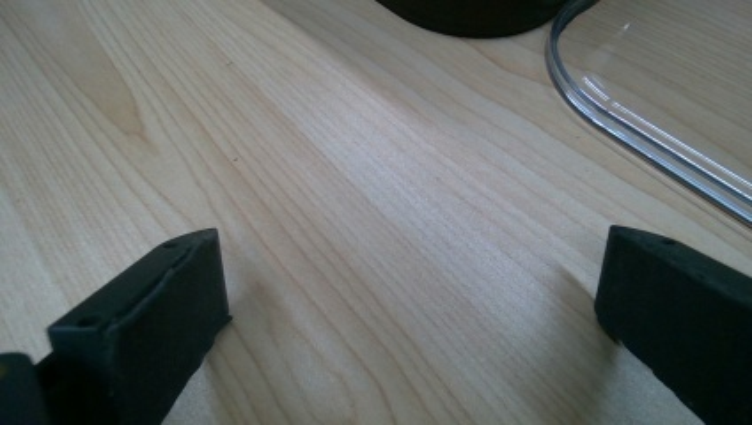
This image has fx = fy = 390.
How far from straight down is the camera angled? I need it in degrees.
27°
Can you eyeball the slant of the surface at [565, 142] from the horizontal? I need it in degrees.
0°
